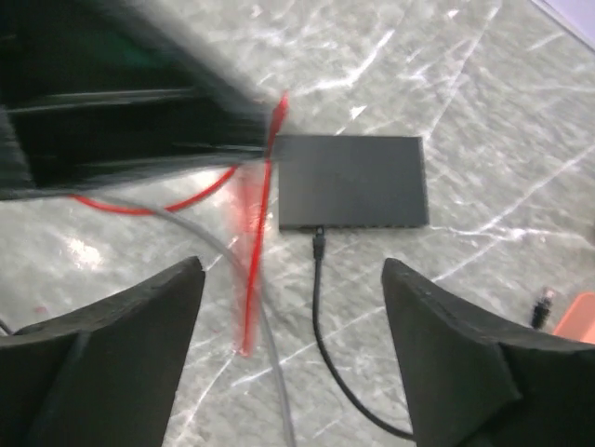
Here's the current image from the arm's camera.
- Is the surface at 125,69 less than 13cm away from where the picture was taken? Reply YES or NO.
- YES.
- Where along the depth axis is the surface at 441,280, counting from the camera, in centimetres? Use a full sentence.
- Measured from the camera, the surface at 441,280 is 39.9cm away.
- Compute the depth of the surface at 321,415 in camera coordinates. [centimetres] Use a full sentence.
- The z-distance from the camera to the surface at 321,415 is 36.0cm.
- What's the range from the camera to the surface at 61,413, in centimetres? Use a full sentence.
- The surface at 61,413 appears at a camera distance of 6.7cm.
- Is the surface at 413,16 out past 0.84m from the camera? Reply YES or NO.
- NO.
